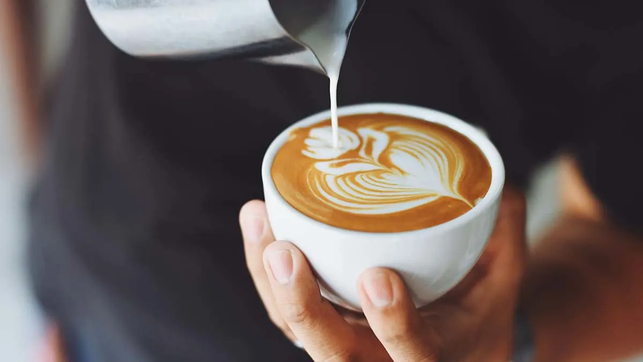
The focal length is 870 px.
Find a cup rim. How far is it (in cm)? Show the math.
Location: (404, 112)
Edge pixels: (264, 154), (504, 168)
Span in pixels = √((504 - 264)² + (168 - 154)²) = 240 px
Physical span ≈ 11.3 cm
Depth = focal length · physical span / span in pixels = 870 · 11.3 / 240 = 41.0 cm
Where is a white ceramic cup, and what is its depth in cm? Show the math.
Location: (389, 250)
Edge pixels: (273, 230), (495, 221)
Span in pixels = √((495 - 273)² + (230 - 221)²) = 222 px
Physical span ≈ 9.1 cm
Depth = focal length · physical span / span in pixels = 870 · 9.1 / 222 = 35.7 cm
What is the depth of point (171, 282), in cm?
53.0
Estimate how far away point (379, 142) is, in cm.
41.4
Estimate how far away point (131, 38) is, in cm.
38.9
